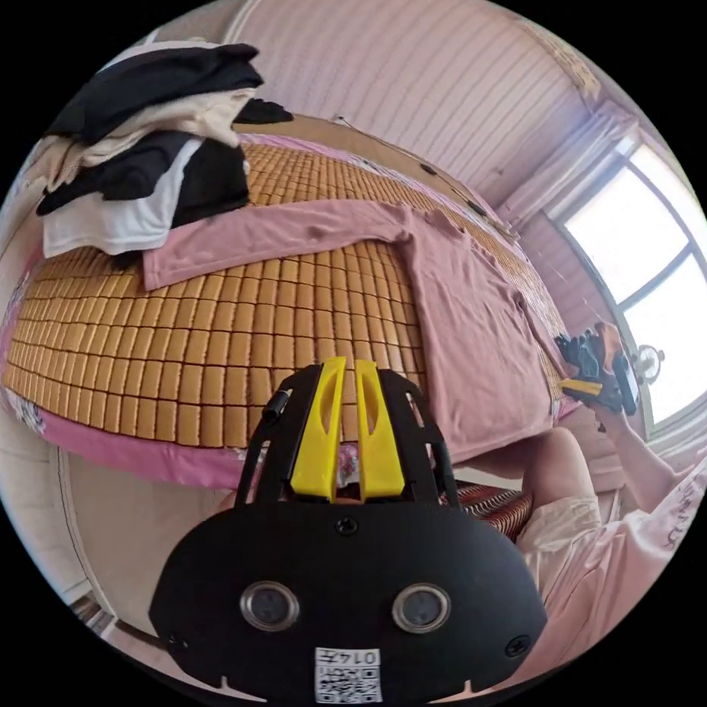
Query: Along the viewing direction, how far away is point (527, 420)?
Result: Depth: 35.1 centimeters.
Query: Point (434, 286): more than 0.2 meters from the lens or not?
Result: Yes
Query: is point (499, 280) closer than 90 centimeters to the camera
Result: Yes
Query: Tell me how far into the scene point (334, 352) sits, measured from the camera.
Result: Close to 24.7 centimeters.
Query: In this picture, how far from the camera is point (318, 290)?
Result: 27.6 centimeters or so.
